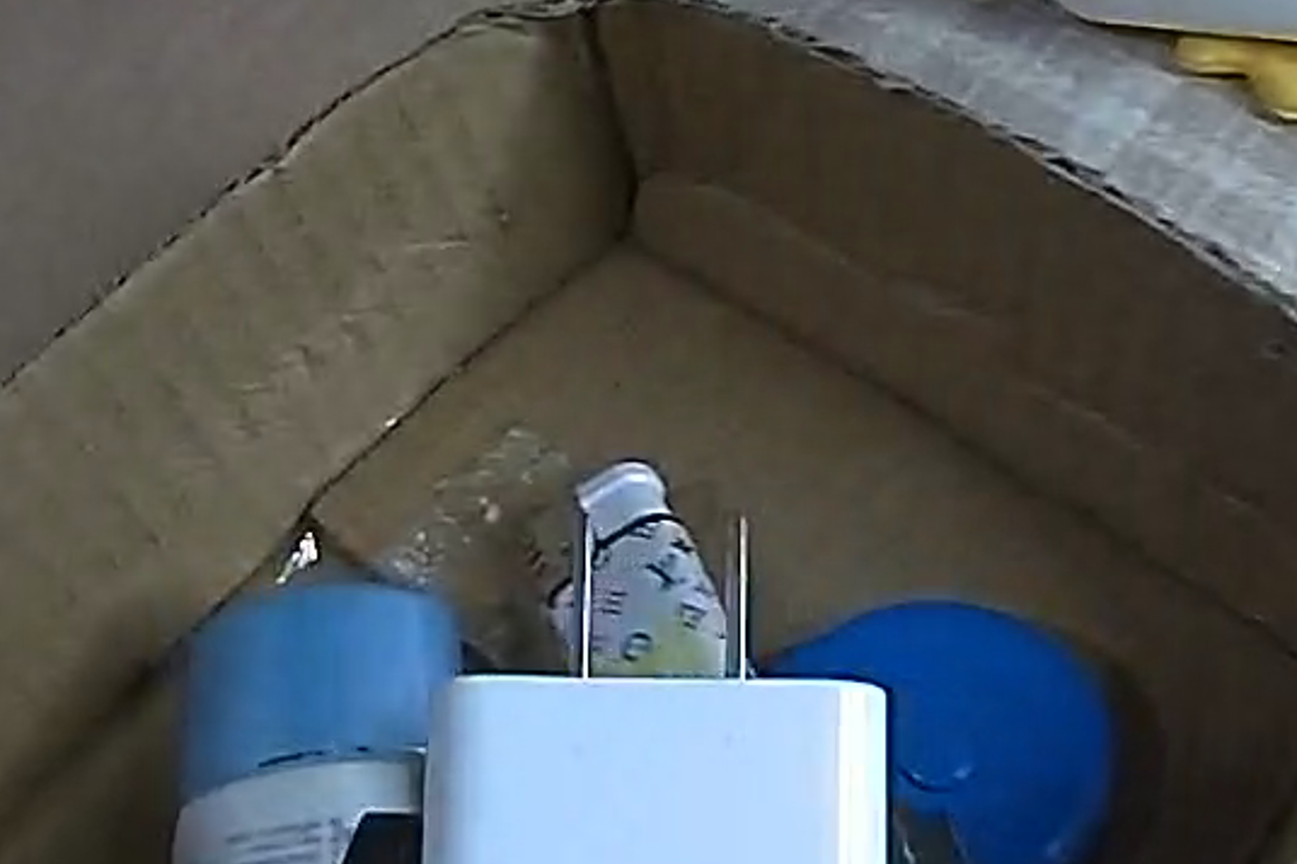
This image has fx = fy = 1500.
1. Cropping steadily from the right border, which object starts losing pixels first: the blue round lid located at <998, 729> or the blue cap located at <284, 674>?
the blue round lid
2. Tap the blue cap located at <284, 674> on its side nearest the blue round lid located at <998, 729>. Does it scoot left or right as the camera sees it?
left
